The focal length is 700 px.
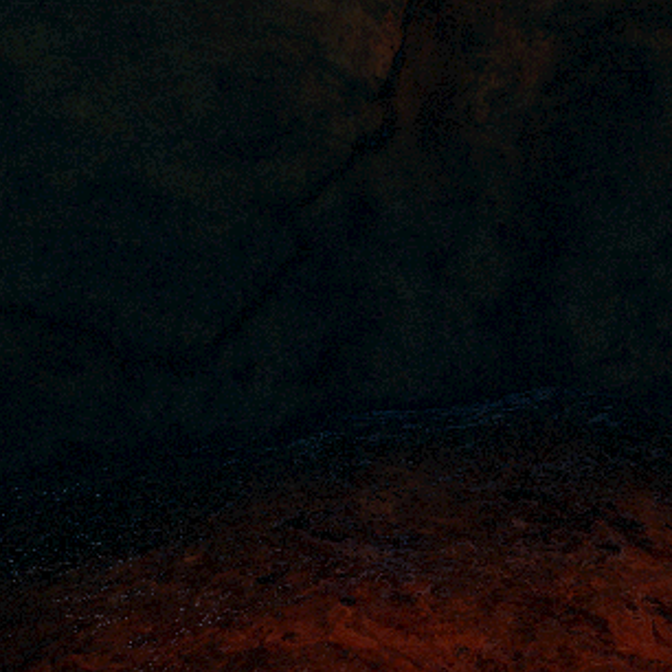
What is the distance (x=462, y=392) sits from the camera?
545 centimetres

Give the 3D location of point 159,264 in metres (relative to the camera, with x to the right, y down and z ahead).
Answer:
(-1.25, -0.50, 5.63)

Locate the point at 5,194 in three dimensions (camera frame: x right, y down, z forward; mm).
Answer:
(-2182, -940, 5424)

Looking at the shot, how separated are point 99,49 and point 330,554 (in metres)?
3.94

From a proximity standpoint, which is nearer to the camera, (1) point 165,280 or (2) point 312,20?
(2) point 312,20

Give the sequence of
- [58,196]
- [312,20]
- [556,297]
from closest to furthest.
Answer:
[312,20] < [58,196] < [556,297]

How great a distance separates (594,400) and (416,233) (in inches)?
73.9

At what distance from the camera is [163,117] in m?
5.48

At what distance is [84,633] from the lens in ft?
8.91

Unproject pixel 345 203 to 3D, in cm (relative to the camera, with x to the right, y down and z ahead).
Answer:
(13, -101, 561)

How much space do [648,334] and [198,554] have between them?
12.8 feet

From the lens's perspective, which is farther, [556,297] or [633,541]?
[556,297]

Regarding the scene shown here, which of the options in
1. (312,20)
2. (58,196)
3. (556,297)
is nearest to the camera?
(312,20)

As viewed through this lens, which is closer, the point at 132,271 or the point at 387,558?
the point at 387,558

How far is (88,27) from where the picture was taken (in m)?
5.29

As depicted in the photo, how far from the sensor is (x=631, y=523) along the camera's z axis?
320 cm

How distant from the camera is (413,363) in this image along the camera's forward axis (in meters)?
5.61

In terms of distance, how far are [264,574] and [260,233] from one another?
324cm

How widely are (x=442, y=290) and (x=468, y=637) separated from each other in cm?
351

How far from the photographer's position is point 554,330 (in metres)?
5.85

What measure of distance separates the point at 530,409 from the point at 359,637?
289cm

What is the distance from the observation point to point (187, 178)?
5619 mm

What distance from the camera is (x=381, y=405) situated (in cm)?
562
